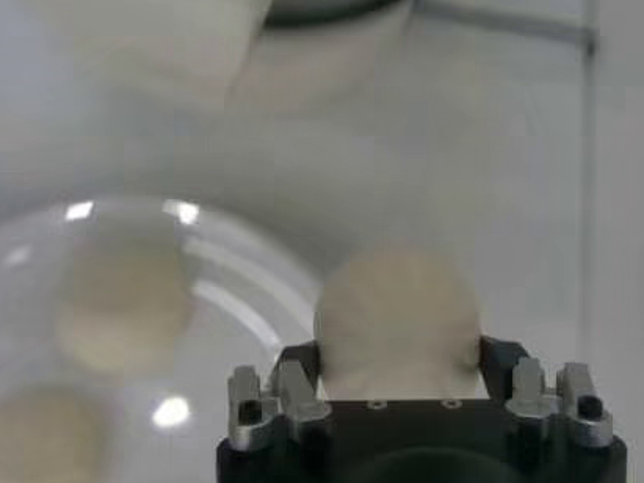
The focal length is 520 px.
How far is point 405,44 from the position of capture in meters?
0.411

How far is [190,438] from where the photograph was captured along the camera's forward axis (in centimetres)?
35.4

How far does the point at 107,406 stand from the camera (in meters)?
0.348

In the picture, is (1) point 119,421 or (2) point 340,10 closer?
(2) point 340,10

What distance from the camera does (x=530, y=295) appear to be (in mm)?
408

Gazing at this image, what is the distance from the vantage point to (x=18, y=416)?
1.112ft

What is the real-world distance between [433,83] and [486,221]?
4.74 inches

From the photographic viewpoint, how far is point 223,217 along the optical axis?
35.1 centimetres

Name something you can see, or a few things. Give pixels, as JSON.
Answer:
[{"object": "small cream-white bun", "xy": [398, 317]}]

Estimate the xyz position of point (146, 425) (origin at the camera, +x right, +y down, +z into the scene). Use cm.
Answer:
(-11.3, 12.0, 35.1)

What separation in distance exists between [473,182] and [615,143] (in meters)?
0.140

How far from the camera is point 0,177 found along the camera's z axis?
352mm

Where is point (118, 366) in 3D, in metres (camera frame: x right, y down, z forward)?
(-0.130, 0.080, 0.349)

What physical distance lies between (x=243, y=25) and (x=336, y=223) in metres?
0.209

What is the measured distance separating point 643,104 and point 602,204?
104 millimetres

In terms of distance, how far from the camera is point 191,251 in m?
0.357

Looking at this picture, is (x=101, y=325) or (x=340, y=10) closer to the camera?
(x=340, y=10)

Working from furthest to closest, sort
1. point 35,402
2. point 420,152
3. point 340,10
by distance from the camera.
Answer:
point 420,152 > point 35,402 > point 340,10
